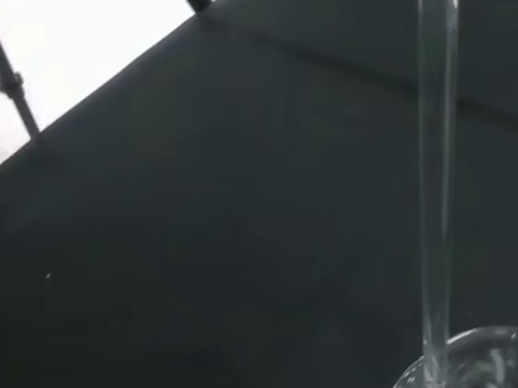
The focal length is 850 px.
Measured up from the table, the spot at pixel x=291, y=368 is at 0.0 inches.
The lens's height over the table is 14.4 inches.
